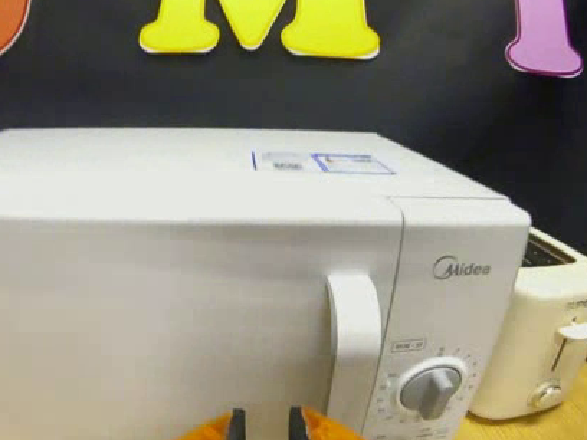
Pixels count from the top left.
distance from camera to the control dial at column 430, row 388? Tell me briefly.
Roughly 23.6 cm from the viewpoint.

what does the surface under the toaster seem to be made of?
wood, or wood-look laminate

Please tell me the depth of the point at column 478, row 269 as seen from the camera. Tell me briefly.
Approximately 21.7 cm.

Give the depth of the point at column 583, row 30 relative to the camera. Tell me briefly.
Around 64.6 cm.

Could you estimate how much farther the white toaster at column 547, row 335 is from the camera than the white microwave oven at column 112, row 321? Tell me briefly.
12.7 cm.

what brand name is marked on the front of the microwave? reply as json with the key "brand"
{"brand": "Midea"}

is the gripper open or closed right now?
looks open

